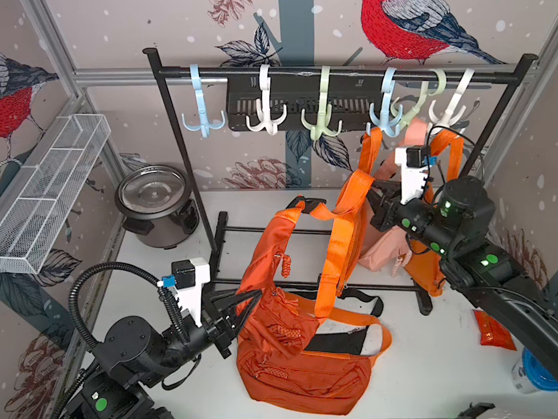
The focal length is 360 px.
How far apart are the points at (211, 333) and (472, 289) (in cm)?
36.9
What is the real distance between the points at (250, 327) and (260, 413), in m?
0.312
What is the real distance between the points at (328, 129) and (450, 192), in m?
0.283
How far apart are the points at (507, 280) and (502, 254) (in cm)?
4.2
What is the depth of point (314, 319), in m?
0.710
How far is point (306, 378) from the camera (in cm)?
83.0
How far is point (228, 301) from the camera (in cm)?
54.0
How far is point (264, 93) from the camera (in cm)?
66.1
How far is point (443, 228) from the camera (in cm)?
53.7
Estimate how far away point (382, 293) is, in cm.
100.0
